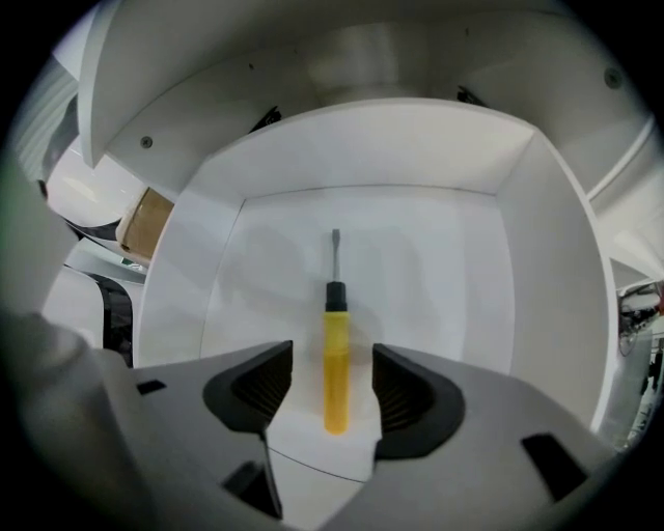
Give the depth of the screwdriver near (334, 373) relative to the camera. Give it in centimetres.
9.1 centimeters.
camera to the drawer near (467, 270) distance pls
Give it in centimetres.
10.1 centimeters.
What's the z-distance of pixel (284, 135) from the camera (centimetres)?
10.2 centimeters.
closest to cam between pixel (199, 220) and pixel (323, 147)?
Pixel (323, 147).
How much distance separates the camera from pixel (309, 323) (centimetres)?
12.2 centimeters.
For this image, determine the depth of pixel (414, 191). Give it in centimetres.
13.1 centimeters.
